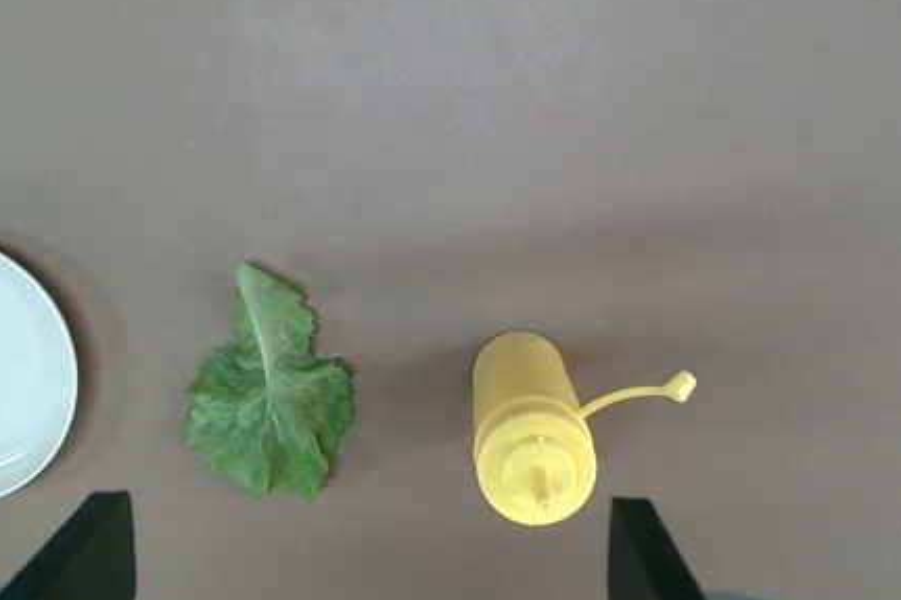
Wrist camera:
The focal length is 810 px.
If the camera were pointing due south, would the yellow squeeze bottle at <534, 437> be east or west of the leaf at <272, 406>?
west
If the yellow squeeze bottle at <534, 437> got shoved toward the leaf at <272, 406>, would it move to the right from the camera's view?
no
